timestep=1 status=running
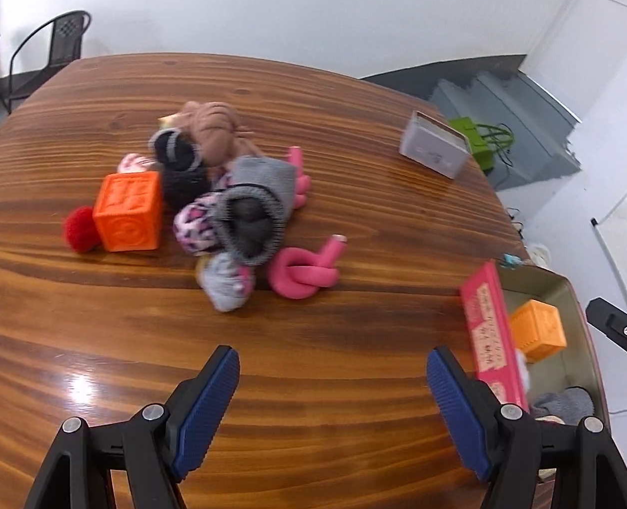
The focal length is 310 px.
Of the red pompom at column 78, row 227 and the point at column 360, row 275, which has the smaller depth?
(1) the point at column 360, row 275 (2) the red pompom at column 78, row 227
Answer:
2
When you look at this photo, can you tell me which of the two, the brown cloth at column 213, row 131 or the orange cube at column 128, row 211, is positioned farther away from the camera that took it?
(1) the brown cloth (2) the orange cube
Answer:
1
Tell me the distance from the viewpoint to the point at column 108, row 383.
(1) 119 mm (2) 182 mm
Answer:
2
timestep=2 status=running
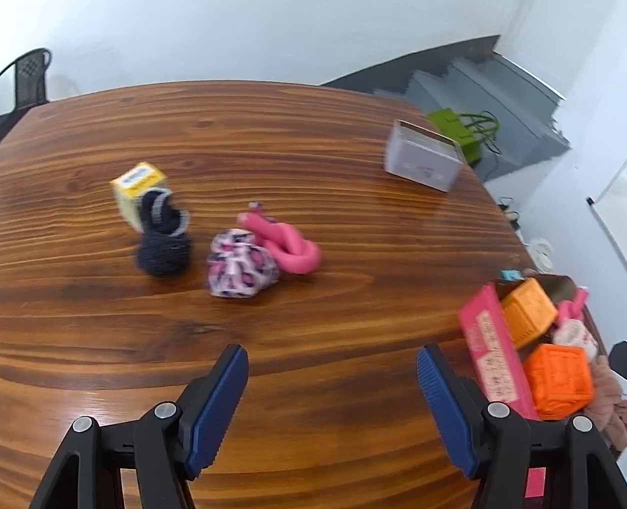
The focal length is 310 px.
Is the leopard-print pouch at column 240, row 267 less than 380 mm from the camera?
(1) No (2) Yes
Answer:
2
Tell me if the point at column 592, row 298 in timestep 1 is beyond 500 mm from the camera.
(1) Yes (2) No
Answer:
1
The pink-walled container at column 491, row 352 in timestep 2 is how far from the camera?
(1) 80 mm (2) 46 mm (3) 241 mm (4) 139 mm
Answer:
3
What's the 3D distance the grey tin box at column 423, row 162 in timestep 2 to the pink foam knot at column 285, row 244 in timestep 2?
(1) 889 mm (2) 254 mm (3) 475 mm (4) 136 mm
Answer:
2
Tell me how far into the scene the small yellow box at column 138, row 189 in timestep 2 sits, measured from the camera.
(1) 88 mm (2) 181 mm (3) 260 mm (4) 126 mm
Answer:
3
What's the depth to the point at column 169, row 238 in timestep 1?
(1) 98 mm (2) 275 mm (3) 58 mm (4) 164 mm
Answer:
2
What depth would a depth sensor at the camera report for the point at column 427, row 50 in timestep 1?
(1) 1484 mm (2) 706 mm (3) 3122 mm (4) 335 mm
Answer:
1
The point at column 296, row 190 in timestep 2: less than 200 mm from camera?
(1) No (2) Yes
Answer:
1
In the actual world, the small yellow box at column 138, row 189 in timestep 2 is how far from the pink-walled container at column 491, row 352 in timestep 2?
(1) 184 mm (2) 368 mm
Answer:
2
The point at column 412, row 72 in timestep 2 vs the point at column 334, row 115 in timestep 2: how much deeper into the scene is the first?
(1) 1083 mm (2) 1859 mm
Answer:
1
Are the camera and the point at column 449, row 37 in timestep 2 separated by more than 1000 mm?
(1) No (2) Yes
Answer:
2
